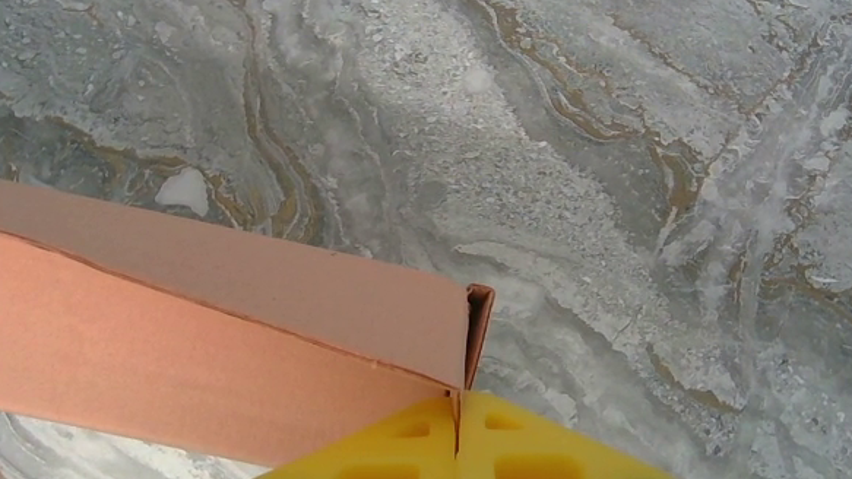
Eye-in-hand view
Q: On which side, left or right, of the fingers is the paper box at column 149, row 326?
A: left
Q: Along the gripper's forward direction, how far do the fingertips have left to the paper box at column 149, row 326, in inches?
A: 0.5
